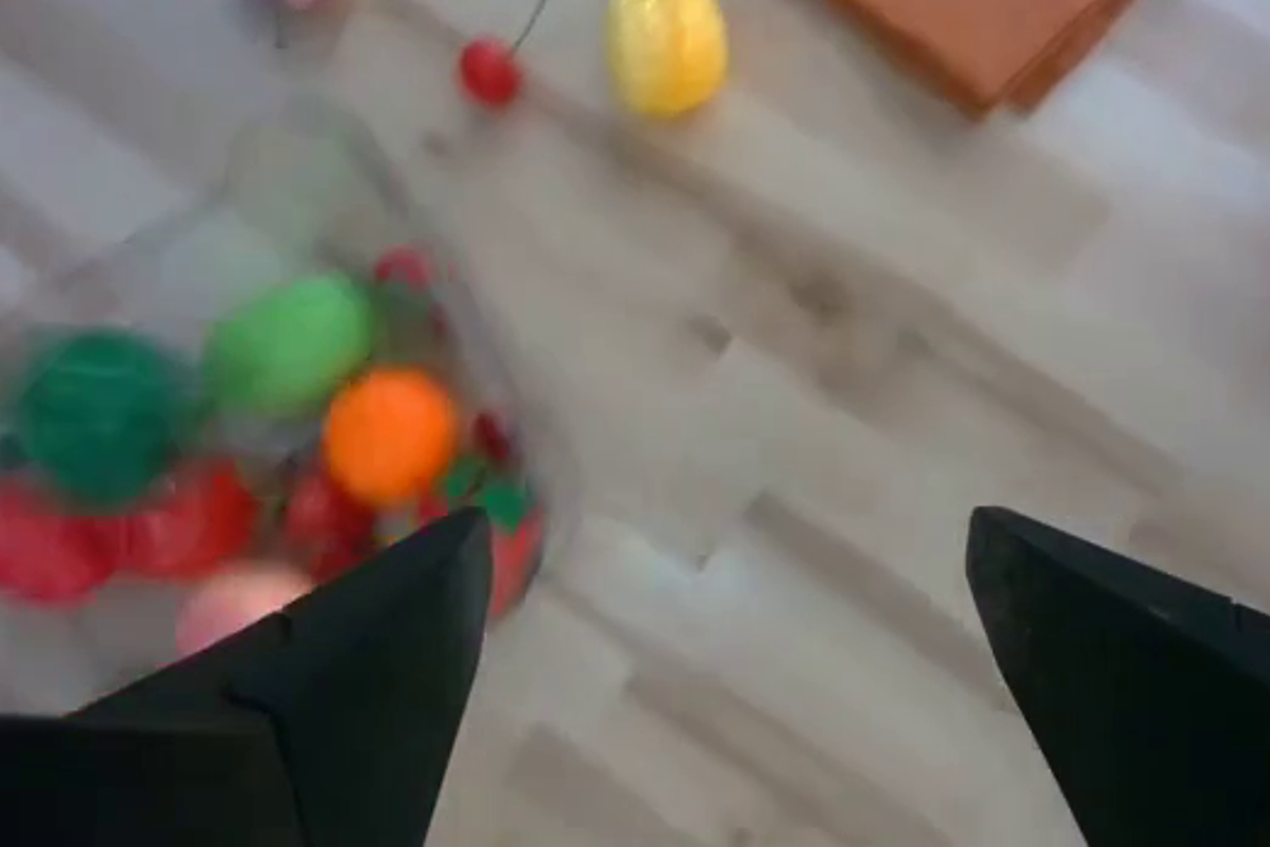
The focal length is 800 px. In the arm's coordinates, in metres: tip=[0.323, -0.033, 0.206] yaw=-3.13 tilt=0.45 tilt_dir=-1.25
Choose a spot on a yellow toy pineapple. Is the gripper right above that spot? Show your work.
Yellow toy pineapple: at (667, 47)
Spot straight below the gripper: (784, 490)
Offset right in the picture ≈ -0.042 m
Offset up in the picture ≈ 0.165 m
Picture right, in the arm's axes = (cos(yaw), sin(yaw)) = (cos(-3.13), sin(-3.13)) = (-1.000, -0.012)
Picture up, in the arm's axes = (-sin(yaw), cos(yaw)) = (0.012, -1.000)
Move = offset right · picture right + offset up · picture up = -0.042 · (-1.000, -0.012) + 0.165 · (0.012, -1.000) = (0.044, -0.164) m
New position = tip + move = (0.323, -0.033) + (0.044, -0.164) = (0.367, -0.197) m
Length of the move = √(0.044² + (-0.164)²) = 0.170 m
Lined up (within 0.02 m)? 0.170 ≥ 0.02, so no
